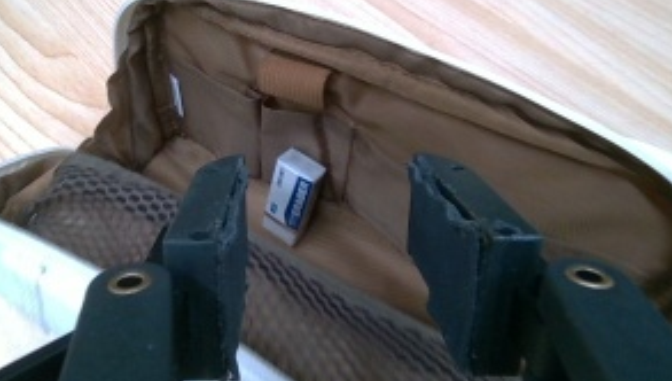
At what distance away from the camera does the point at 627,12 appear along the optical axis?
305mm

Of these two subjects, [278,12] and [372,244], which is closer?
[278,12]

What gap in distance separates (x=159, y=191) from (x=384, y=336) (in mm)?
87

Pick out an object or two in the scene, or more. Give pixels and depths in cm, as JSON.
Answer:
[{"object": "small white eraser", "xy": [297, 193], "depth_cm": 20.1}, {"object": "pouch", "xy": [56, 262], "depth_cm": 12.9}]

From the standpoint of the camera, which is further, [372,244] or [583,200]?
[372,244]

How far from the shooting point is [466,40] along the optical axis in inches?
11.42

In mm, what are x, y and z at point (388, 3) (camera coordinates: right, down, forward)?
(32, -114, 301)

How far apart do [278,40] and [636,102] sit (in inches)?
8.34

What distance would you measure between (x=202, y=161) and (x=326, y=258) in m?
0.074

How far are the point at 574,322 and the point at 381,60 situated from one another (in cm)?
10.6

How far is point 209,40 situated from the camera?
173 mm

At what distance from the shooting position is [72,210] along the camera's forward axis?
6.35 inches

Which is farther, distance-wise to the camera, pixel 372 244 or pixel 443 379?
pixel 372 244

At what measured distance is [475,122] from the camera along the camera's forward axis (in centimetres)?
15.3

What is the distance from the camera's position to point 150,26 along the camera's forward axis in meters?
0.180

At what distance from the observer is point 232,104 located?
0.631 feet

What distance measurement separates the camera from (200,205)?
0.082 metres

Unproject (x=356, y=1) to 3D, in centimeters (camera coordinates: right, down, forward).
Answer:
(1.2, -11.6, 30.1)
